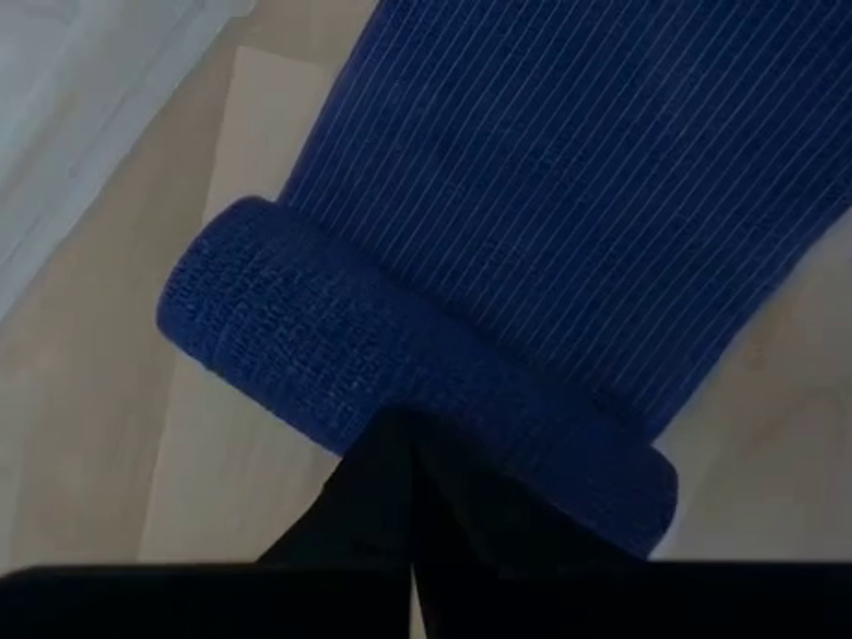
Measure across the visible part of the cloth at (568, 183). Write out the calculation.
Physical size ≈ 9.6 cm
Endpoints: (356, 46), (756, 305)
Size in pixels = √((756 - 356)² + (305 - 46)²) = 477 px
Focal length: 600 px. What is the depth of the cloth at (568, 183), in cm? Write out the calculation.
Distance = focal length × physical size / size in pixels = 600 × 9.6 / 477 = 12.1 cm
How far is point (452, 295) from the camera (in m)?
0.130
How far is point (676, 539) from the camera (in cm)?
13.3
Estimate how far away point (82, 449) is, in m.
0.167
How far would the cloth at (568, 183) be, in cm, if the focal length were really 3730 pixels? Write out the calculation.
Distance = focal length × physical size / size in pixels = 3730 × 9.6 / 477 = 75.1 cm
